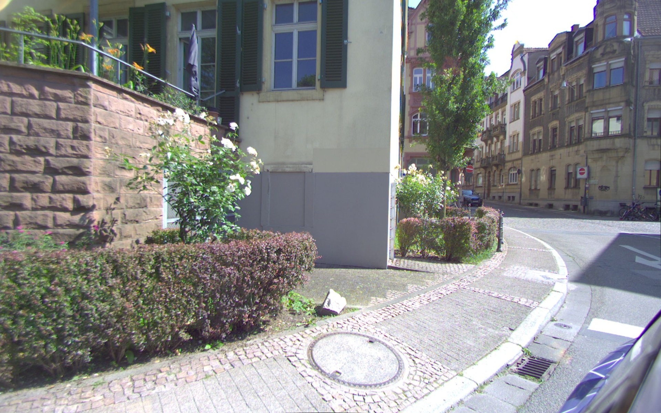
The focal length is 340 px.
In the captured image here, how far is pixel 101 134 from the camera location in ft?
12.4

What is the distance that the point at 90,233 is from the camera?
11.9ft

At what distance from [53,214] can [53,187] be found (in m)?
0.28

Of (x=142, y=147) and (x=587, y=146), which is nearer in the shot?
(x=142, y=147)

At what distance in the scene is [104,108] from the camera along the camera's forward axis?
3823mm

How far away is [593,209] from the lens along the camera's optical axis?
2563 centimetres

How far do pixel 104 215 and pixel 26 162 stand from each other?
0.83 meters

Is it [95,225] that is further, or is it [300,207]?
[300,207]

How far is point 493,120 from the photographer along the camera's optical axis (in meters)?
44.7

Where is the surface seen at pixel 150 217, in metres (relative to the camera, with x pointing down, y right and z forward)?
(0.19, -2.32, 4.51)

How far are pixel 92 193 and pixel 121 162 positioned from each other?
48cm

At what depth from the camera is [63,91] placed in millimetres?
3532

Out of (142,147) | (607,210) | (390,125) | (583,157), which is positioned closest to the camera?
(142,147)

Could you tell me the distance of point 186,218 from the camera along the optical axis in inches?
133

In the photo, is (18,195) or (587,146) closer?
(18,195)

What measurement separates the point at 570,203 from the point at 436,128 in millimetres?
23710

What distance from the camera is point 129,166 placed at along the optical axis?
11.3 ft

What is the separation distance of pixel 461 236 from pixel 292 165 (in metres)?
3.69

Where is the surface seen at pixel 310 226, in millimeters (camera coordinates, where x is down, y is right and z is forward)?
(439, -302, 6547)

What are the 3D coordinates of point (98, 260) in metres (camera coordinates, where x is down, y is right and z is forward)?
(0.59, -2.42, 3.63)

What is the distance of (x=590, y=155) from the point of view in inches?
1022

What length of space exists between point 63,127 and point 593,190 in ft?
104

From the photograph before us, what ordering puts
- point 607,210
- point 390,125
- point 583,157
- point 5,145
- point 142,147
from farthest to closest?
point 583,157, point 607,210, point 390,125, point 142,147, point 5,145
